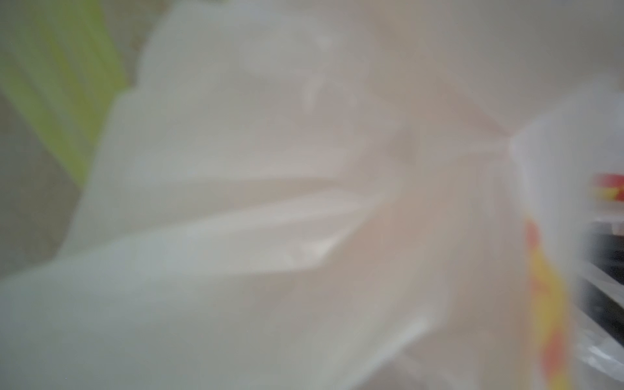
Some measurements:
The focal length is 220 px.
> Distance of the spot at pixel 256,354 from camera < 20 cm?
yes
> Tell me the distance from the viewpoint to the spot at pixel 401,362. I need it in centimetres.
The z-distance from the camera to the spot at pixel 401,362 is 12 cm.
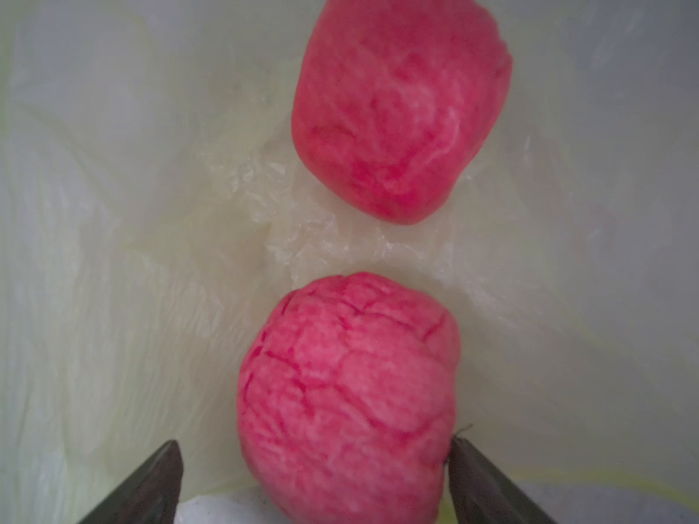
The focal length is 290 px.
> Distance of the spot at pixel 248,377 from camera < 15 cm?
yes
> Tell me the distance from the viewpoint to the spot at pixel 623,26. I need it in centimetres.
The z-distance from the camera to the spot at pixel 623,26 is 17 cm.
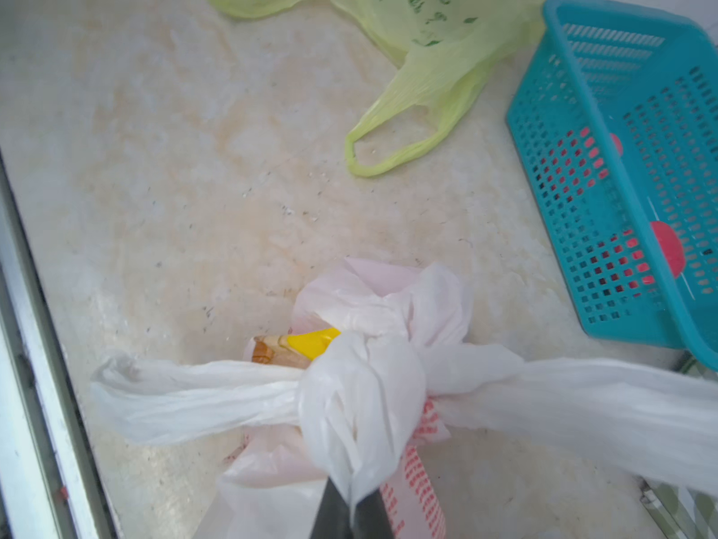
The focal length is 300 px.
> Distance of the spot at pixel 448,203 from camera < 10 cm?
no
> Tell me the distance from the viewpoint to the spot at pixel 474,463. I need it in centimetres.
The z-distance from the camera to the spot at pixel 474,463 is 25 cm.
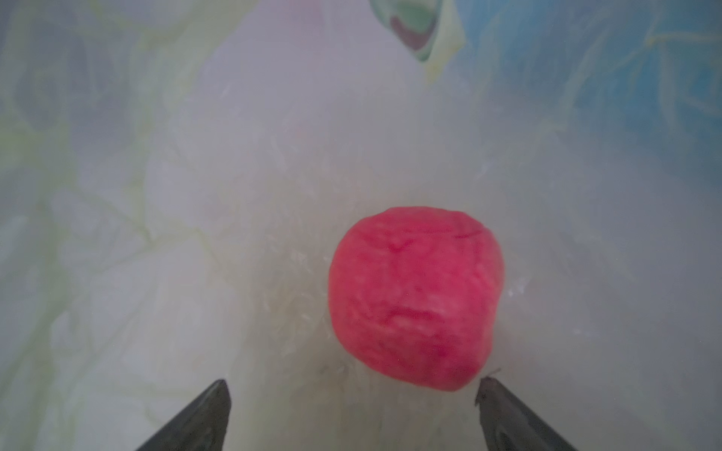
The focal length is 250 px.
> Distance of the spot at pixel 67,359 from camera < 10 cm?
no
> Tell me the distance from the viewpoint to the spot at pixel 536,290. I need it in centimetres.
The z-distance from the camera to the spot at pixel 536,290 is 15 cm.
